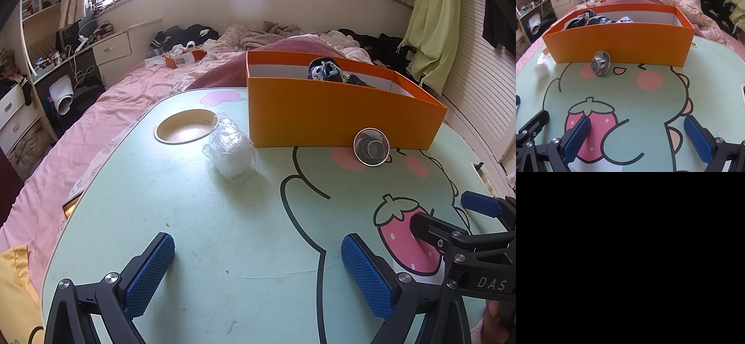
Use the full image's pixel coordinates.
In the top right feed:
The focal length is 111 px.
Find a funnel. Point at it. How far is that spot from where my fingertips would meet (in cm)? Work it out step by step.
Where the fingertips would meet: at (638, 115), depth ≈ 12.9 cm
Funnel: at (600, 65), depth ≈ 15.1 cm
Ahead = object depth - fingertip depth = 15.1 - 12.9 = 2.2 cm
Right of the fingertips ≈ -5.3 cm
Down from the fingertips ≈ -6.4 cm
Distance = √(ahead² + right² + down²) = √(2.2² + (-5.3)² + (-6.4)²) = 8.6 cm
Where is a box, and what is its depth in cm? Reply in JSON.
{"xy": [619, 45], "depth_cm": 15.6}
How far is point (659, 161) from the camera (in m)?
0.092
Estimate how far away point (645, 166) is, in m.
0.089
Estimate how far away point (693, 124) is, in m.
0.091
